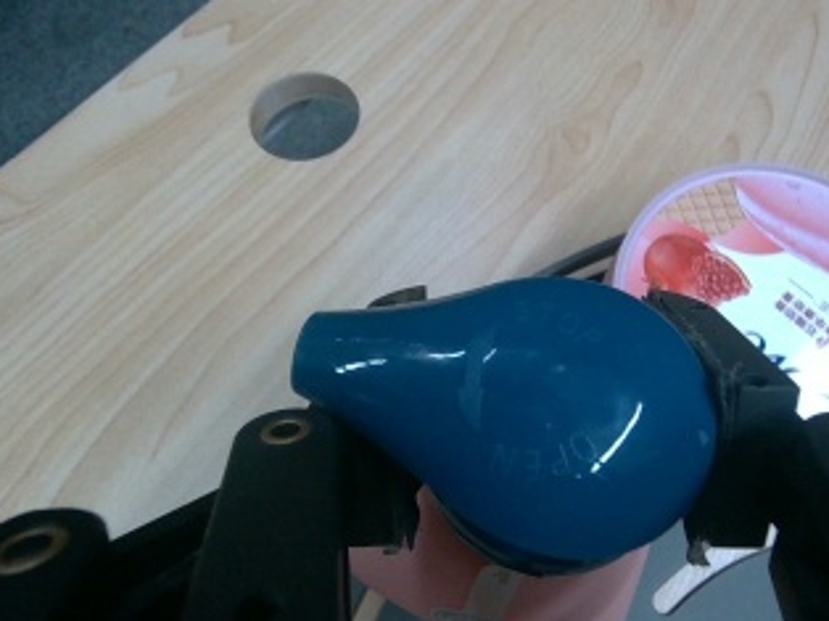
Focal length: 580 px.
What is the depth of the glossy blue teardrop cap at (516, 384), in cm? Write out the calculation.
True size ≈ 4.6 cm
Edge pixels: (419, 304), (678, 518)
Size in the image = √((678 - 419)² + (518 - 304)²) = 336 px
Depth = focal length · true size / size in the image = 580 · 4.6 / 336 = 7.9 cm
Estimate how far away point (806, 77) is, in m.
0.282
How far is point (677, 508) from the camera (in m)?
0.075
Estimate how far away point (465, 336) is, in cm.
7.8
